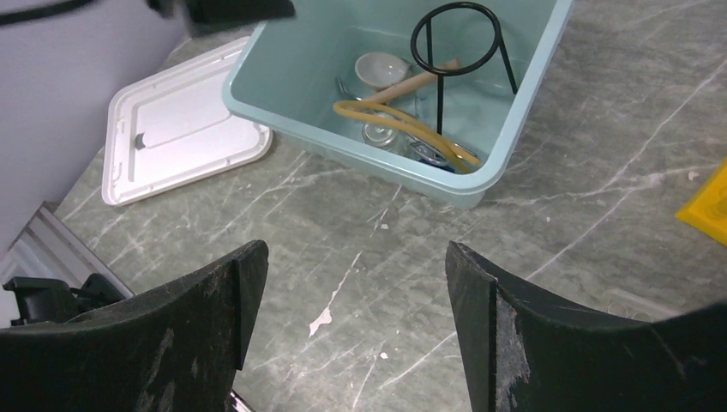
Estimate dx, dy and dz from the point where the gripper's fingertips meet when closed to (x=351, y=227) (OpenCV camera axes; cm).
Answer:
(-1.7, 1.0, 30.2)

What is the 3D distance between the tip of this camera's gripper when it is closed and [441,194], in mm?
254

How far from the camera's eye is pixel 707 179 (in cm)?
36.0

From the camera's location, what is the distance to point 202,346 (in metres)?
0.094

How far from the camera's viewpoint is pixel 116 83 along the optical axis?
0.628 meters

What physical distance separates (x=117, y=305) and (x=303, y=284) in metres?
0.372

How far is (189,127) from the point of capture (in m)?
0.577

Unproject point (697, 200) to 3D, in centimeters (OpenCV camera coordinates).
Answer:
(30.7, -0.4, 34.5)

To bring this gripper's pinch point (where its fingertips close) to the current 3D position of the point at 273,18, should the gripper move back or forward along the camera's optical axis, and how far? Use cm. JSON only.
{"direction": "forward", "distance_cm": 13.0}

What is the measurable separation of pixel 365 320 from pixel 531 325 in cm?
36.0

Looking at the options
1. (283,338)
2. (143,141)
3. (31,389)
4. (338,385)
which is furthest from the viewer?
(143,141)

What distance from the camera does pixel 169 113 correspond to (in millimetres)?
600

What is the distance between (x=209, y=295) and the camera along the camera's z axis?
0.098 meters

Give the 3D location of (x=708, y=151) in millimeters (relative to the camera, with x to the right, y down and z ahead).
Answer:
(337, -52, 367)

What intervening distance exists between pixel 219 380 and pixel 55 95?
67.6 centimetres

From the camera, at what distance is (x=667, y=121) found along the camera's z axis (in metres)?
0.386

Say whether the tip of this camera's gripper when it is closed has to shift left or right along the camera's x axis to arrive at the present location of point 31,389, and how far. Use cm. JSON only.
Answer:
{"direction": "left", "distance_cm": 4.1}

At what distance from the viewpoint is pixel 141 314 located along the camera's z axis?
0.247 feet

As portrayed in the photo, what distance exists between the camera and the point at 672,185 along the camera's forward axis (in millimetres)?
366

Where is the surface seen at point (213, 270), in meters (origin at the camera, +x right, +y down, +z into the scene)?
(-0.045, 0.019, 0.107)

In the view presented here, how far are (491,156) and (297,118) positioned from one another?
0.910 feet

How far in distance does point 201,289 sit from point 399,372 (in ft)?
1.105

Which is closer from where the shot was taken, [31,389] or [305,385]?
[31,389]

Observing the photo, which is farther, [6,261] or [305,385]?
[6,261]

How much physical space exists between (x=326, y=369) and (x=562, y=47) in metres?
0.466

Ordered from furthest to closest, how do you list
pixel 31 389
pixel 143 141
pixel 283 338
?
pixel 143 141, pixel 283 338, pixel 31 389

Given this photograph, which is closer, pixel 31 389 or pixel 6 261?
pixel 31 389
